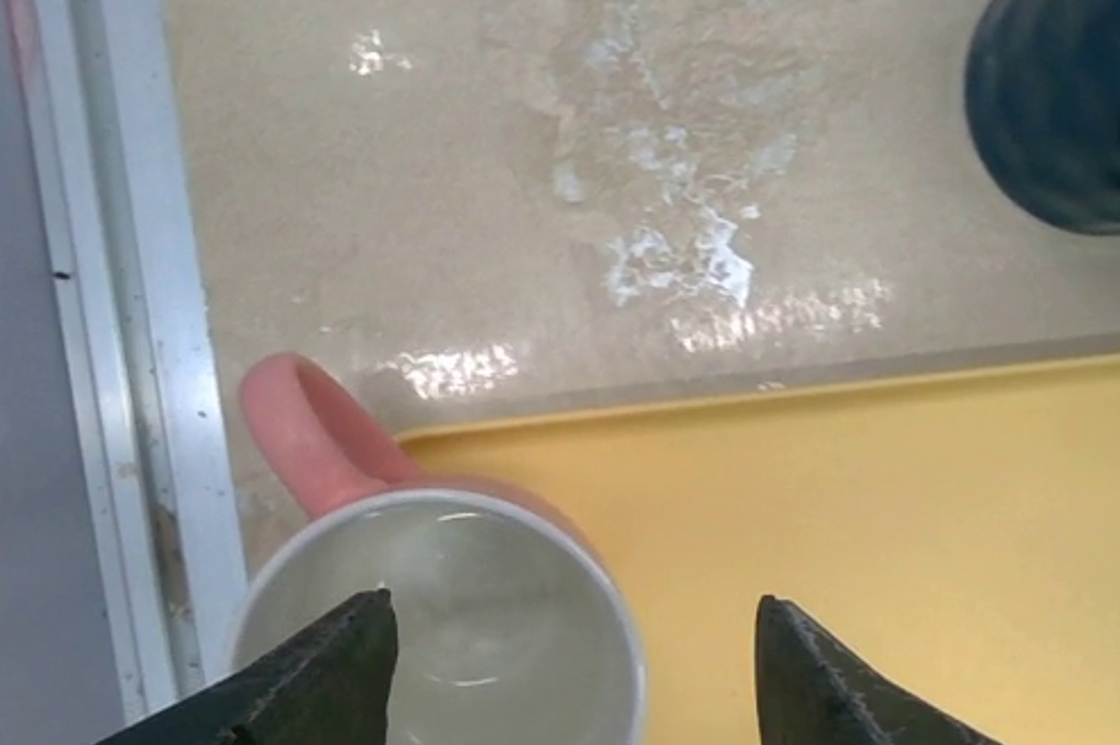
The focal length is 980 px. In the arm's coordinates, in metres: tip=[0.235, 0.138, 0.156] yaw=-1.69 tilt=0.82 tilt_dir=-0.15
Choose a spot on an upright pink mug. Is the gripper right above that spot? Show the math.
Upright pink mug: pixel (444, 702)
Spot straight below the gripper: (575, 581)
Error right in the image ≈ -0.029 m
Error up in the image ≈ -0.031 m
Image right, in the arm's axes = (cos(yaw), sin(yaw)) = (cos(-1.69), sin(-1.69)) = (-0.119, -0.993)
Image up, in the arm's axes = (-sin(yaw), cos(yaw)) = (0.993, -0.119)
Move = error right · image right + error up · image up = -0.029 · (-0.119, -0.993) + (-0.031) · (0.993, -0.119) = (-0.027, 0.032) m
Goal = tip + move = (0.235, 0.138) + (-0.027, 0.032) = (0.208, 0.170) m
Distance to move = √((-0.027)² + 0.032²) = 0.042 m
Lined up (within 0.02 m)? 0.042 ≥ 0.02, so no
